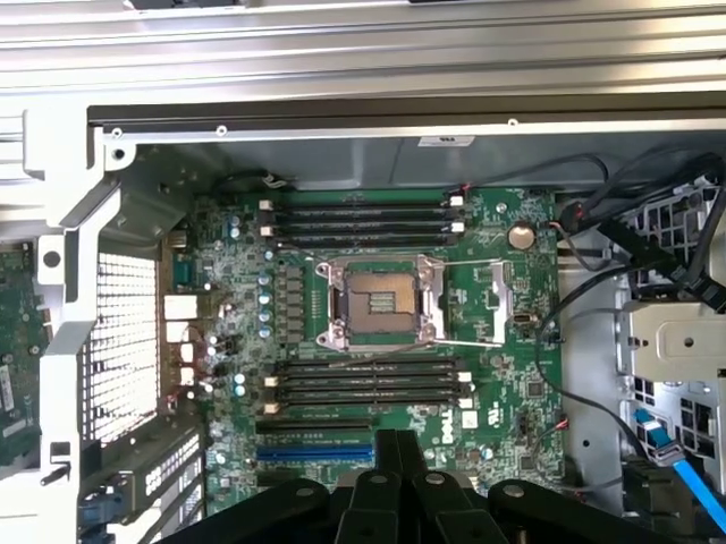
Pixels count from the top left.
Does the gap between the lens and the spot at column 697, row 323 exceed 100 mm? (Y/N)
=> Y.
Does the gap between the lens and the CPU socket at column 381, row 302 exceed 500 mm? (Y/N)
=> N.
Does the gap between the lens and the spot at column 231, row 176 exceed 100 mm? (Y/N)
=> Y.
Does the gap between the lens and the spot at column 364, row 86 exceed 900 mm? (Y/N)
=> N.
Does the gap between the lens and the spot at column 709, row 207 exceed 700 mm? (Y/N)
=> N.
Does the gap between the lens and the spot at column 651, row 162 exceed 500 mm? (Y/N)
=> N.
